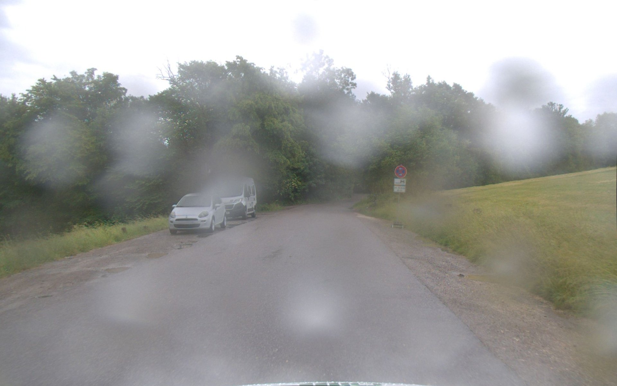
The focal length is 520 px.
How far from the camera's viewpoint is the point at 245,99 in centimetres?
4683

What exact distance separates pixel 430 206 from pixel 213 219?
975cm

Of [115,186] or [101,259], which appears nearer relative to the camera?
[101,259]

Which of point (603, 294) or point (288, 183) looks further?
point (288, 183)

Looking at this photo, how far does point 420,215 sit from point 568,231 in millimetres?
13738

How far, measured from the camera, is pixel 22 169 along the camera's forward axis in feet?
152

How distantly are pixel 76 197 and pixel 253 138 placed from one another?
18699mm

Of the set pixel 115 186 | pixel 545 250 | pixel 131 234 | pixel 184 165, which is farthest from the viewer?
pixel 115 186

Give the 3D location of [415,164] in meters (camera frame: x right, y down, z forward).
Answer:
(7.46, -1.76, 37.91)

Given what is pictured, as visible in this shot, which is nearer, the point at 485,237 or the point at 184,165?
the point at 485,237

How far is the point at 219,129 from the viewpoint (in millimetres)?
50942

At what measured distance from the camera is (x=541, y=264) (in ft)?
31.1

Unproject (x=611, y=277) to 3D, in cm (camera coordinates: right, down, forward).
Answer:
(389, 108, 676)

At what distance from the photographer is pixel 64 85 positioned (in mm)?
50885

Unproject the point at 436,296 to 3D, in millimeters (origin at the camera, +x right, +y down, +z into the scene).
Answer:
(1757, 1457, 7440)

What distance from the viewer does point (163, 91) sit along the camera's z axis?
1957 inches

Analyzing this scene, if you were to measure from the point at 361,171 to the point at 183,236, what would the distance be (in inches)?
865

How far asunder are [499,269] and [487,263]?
949 mm

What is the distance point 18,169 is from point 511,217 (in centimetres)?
4627

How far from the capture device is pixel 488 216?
1600cm

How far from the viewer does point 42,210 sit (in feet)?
161

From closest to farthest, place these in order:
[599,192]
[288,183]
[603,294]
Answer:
[603,294] < [599,192] < [288,183]

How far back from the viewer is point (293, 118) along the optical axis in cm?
4916
